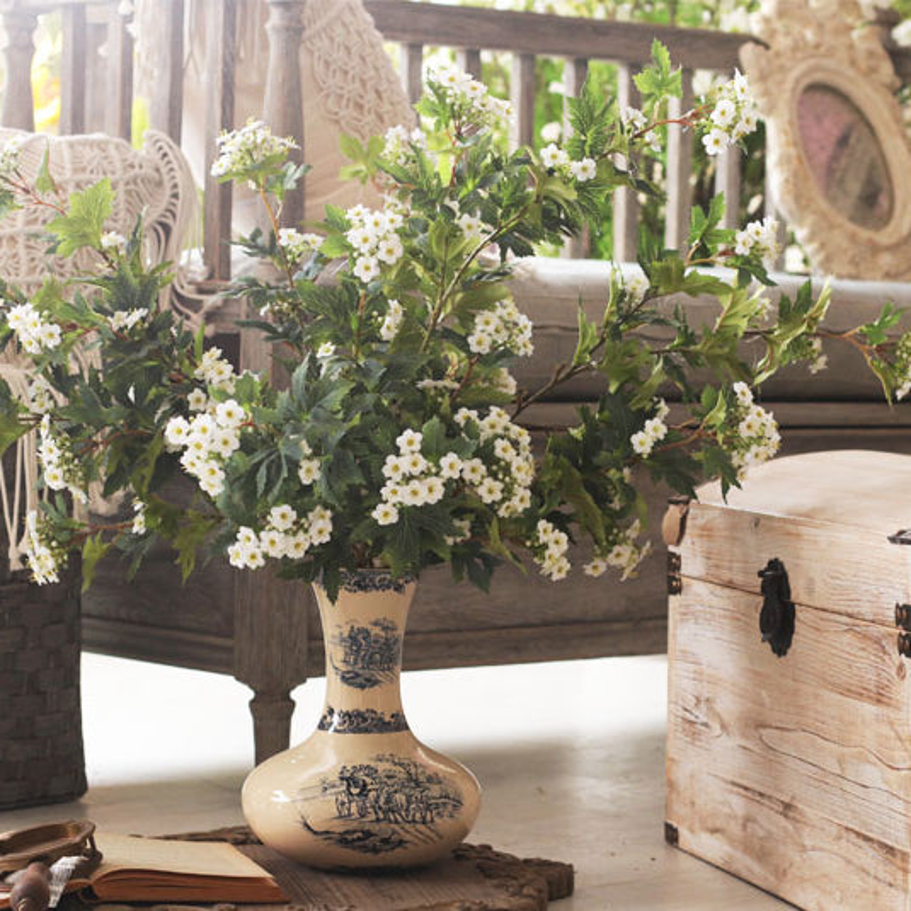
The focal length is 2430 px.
Length of the straight line joining the carved wooden leg located at x=269, y=653 and the baluster located at x=572, y=91?
(A) 1.5 m
(B) 0.2 m
(C) 0.7 m
(D) 0.3 m
(A) 1.5 m
What is the depth value of the metal latch located at x=777, y=608?
(A) 5.6 m
(B) 2.3 m
(C) 3.6 m
(D) 1.5 m
(B) 2.3 m
Distance of the point at x=879, y=99 relative to the metal latch located at x=777, y=608?
(A) 4.0 m
(B) 18.2 m
(C) 8.5 m
(D) 1.8 m
(D) 1.8 m
how far away is the ceramic vase located at x=363, y=751 from the point at x=632, y=629
(A) 1.0 m
(B) 0.7 m
(B) 0.7 m
Depth of the baluster located at x=572, y=91 minus depth of the ceramic vase located at x=363, y=751?
(A) 0.9 m
(B) 1.6 m
(B) 1.6 m
